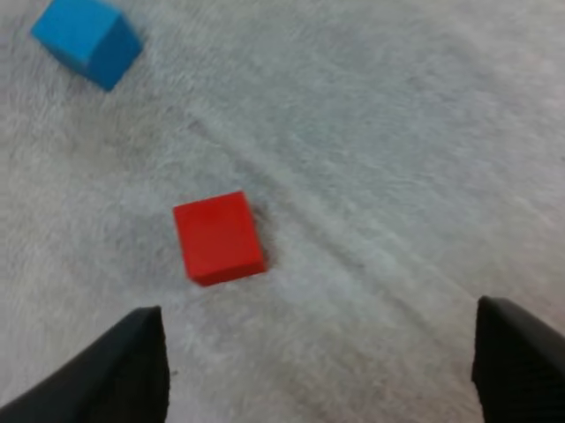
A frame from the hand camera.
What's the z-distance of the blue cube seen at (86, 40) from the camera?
around 32.6 centimeters

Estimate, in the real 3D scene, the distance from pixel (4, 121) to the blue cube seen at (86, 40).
around 8.2 centimeters

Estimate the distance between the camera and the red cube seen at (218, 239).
around 30.2 centimeters

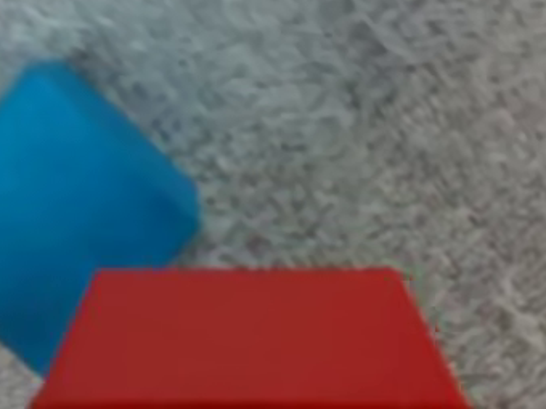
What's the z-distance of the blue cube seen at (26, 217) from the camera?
around 16.6 centimeters

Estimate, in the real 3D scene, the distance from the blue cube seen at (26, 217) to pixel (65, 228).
around 0.7 centimeters

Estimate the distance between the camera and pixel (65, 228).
around 16.7 centimeters

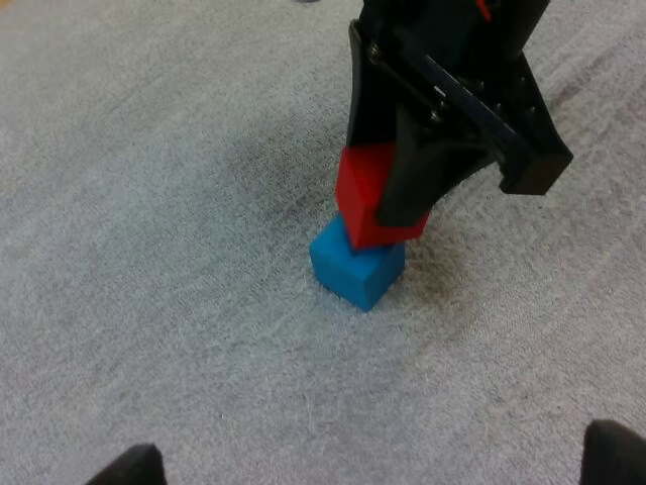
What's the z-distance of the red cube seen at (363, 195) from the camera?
around 30.6 centimeters

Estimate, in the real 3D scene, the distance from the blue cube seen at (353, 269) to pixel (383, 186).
around 6.1 centimeters

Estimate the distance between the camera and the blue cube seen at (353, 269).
around 34.6 centimeters

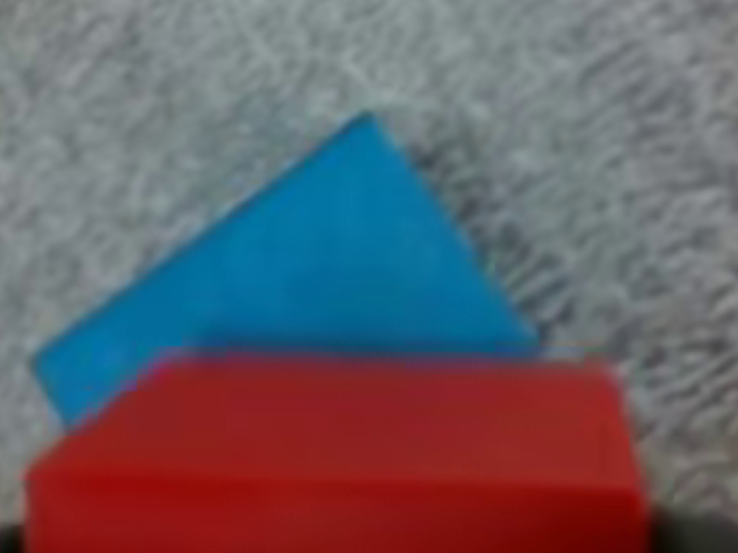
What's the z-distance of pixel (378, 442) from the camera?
around 11.8 centimeters

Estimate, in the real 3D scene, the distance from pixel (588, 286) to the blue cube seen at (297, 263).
around 4.8 centimeters

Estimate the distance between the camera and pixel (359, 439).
around 11.9 centimeters

